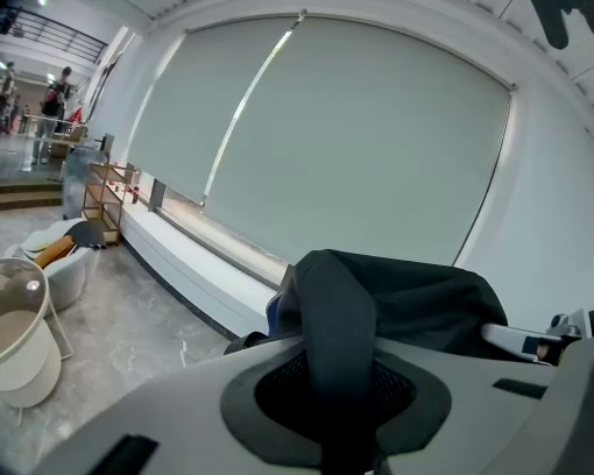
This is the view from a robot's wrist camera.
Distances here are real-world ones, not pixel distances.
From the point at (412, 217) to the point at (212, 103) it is 70 in.
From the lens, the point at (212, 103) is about 50 in away.
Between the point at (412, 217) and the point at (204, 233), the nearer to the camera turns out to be the point at (412, 217).
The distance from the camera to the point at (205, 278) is 45 in.
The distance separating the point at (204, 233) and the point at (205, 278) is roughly 27 in.
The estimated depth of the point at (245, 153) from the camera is 47 in.
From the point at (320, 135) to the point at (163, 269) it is 62 in.
